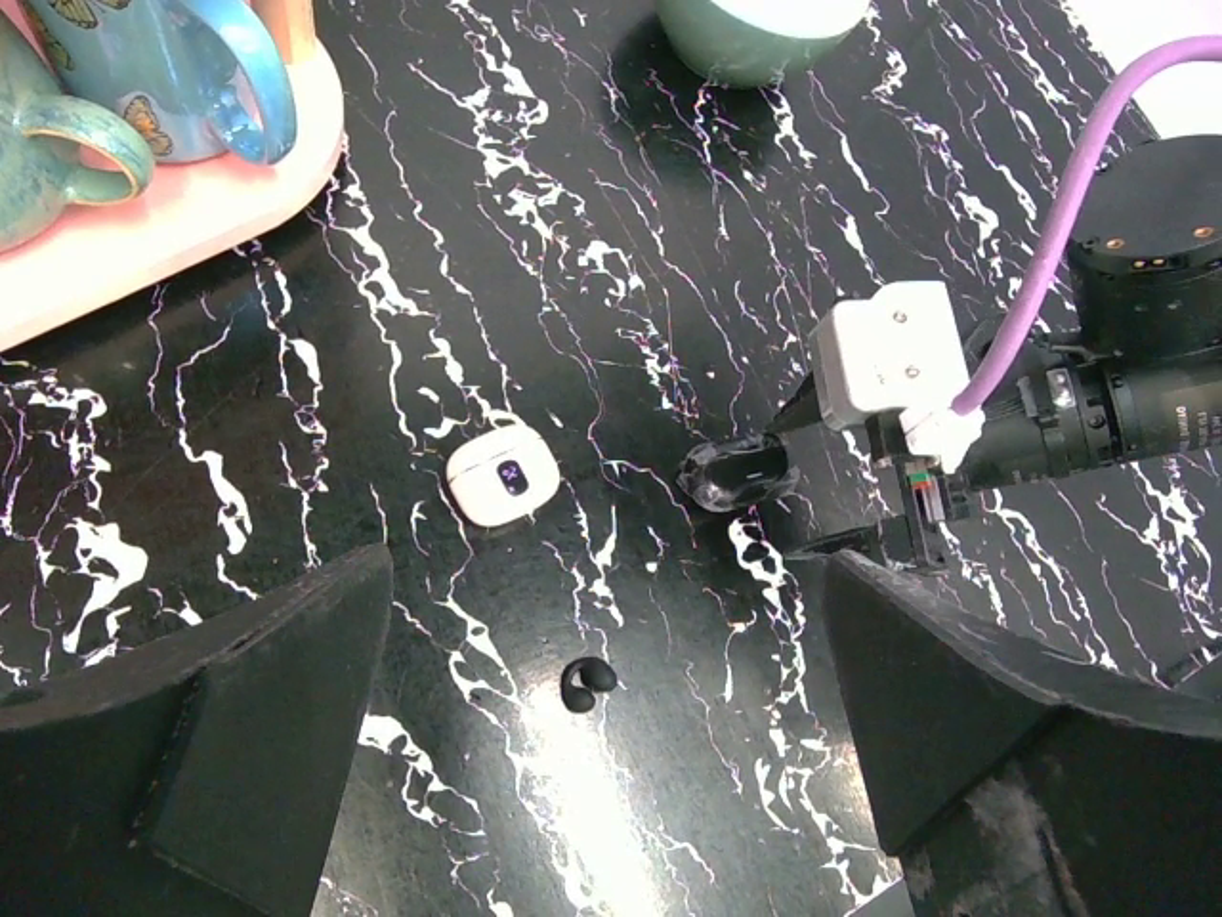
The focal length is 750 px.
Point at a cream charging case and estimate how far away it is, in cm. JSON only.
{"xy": [503, 476], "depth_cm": 36.7}
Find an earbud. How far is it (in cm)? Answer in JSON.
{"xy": [587, 677], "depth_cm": 36.6}
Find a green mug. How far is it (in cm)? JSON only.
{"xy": [48, 125], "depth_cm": 28.6}
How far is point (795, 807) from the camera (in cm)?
37.6
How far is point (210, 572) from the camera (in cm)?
33.9
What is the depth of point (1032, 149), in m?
0.611
